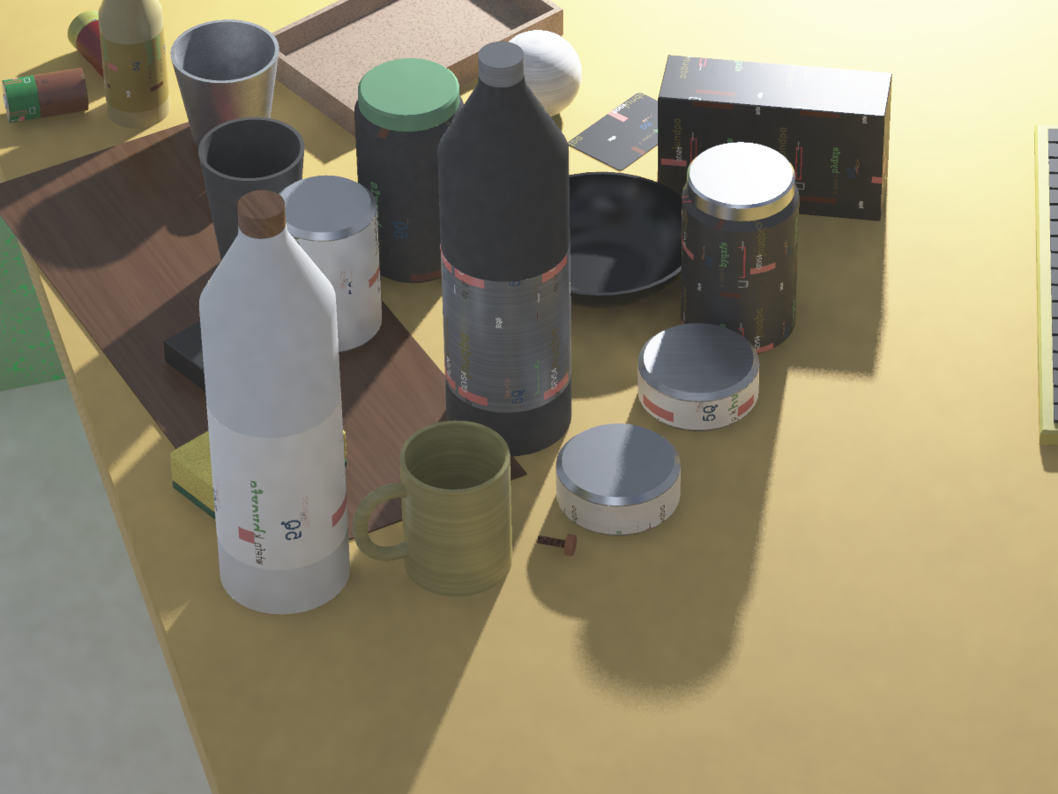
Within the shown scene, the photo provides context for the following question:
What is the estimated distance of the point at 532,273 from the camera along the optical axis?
305.2 centimetres

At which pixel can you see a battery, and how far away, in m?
(45, 94), 3.442 m

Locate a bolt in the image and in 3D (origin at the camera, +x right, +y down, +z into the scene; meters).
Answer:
[561,543], at (0.022, 0.099, 3.071)

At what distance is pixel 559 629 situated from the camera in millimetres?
3018

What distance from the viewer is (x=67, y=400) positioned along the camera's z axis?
13.679 ft

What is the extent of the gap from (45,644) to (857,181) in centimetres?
95.8

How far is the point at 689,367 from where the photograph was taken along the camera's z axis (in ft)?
10.401

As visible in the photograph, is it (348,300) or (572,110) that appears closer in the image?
(348,300)

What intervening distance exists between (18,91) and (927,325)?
72.0 cm

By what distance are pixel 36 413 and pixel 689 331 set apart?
3.643ft

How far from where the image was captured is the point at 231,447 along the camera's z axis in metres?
2.948

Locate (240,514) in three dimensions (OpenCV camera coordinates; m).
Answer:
(-0.190, 0.077, 2.983)

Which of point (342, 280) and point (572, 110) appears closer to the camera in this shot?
point (342, 280)

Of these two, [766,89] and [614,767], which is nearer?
[614,767]

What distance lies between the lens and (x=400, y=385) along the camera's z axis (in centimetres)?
321.2

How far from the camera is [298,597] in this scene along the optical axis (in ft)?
9.919

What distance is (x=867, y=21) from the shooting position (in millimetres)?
3546

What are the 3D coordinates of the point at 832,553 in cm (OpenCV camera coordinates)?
(20.6, 10.6, 307.2)

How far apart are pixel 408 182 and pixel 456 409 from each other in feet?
0.616
